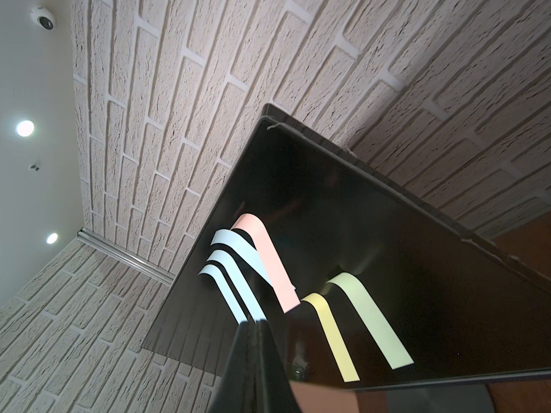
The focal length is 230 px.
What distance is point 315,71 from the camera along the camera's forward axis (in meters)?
0.402

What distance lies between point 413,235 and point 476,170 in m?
0.416

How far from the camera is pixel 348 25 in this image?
0.359m

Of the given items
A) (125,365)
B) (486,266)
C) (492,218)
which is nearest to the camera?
(486,266)

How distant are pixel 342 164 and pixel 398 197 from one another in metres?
0.039

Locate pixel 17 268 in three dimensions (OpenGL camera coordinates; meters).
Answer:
(-0.759, -0.172, -0.616)

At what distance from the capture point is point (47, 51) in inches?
17.29

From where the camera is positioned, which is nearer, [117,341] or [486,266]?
[486,266]

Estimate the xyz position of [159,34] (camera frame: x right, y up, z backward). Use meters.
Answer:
(-0.214, 0.296, -0.405)

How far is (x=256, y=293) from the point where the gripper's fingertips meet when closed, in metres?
0.133

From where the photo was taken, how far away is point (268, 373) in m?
0.068

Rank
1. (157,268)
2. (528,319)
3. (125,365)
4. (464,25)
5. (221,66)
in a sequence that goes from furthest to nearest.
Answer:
(157,268) > (125,365) > (221,66) > (464,25) > (528,319)

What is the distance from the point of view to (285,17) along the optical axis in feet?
1.196

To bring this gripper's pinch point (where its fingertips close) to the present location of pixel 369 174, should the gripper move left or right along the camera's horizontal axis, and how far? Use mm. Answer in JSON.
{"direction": "right", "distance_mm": 59}

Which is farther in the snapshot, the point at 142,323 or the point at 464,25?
the point at 142,323

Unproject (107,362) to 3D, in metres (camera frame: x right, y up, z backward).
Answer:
(-0.530, -0.460, -0.693)

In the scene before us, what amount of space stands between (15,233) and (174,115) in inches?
21.17

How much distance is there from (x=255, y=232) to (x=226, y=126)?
0.383m

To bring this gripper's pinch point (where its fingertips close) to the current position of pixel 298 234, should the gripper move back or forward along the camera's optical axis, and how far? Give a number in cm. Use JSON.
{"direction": "forward", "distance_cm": 7.3}

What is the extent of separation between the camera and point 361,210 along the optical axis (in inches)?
5.76

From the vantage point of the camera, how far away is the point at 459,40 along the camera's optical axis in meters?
0.350

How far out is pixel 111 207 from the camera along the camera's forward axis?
0.729 m

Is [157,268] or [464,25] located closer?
[464,25]

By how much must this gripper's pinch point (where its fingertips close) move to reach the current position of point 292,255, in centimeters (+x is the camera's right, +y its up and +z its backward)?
(2.0, 1.3, -9.1)

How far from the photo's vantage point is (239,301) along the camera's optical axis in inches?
8.37

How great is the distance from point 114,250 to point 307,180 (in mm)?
988

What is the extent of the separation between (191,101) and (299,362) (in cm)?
49.3
